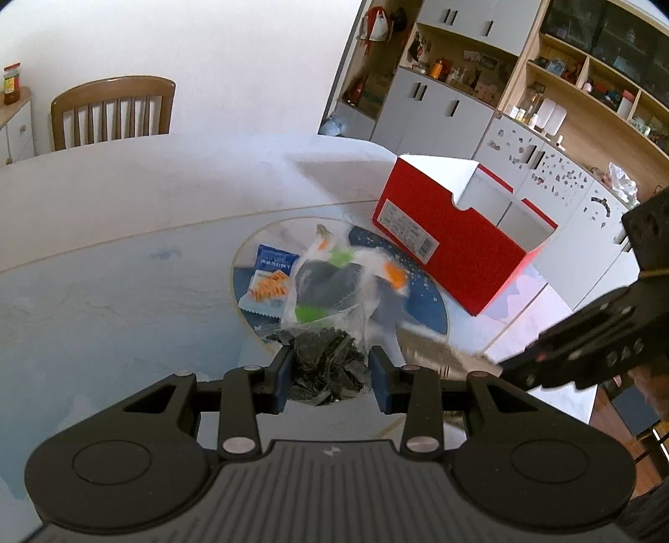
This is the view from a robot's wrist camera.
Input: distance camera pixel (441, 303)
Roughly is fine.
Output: ~36 cm.
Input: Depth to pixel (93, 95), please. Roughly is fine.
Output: ~64 cm.
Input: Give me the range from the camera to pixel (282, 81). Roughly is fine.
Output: ~110 cm.
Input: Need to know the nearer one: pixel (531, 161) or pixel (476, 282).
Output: Pixel (476, 282).
